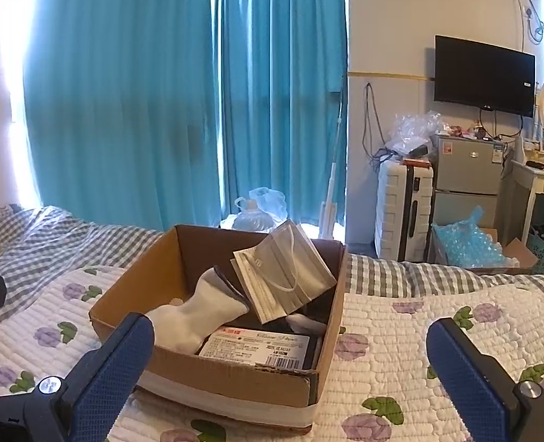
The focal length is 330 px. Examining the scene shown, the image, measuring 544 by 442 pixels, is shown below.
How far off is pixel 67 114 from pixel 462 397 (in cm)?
138.4

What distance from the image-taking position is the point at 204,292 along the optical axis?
313mm

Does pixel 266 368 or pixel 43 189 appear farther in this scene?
pixel 43 189

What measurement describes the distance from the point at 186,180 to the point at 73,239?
4.420 ft

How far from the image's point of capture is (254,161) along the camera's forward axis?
232.9cm

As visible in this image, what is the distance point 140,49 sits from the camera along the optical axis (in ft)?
4.511

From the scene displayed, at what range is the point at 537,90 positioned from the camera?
1.475m

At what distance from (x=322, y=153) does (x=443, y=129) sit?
85.0 cm

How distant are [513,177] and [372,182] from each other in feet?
3.135

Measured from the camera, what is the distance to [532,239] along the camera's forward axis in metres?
1.472

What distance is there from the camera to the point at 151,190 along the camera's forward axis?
1.640 m

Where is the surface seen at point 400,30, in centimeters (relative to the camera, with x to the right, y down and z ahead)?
(79.7, -121.4, 169.9)

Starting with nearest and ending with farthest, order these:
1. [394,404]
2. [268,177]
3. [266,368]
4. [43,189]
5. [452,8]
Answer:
[266,368] → [394,404] → [43,189] → [452,8] → [268,177]

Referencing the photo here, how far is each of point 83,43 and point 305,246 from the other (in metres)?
1.314

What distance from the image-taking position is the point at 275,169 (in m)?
2.304

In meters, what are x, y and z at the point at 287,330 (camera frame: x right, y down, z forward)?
(0.016, 0.118, 0.338)

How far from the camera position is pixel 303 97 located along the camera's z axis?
2.101 metres

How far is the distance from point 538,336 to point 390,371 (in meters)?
0.189

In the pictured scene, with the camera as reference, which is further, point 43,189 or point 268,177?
point 268,177

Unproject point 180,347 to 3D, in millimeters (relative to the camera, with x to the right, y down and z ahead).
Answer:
(-88, 120, 287)

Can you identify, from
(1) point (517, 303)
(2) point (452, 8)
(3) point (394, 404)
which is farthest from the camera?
(2) point (452, 8)

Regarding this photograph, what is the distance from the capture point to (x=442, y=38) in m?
1.563

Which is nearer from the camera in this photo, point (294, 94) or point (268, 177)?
point (294, 94)
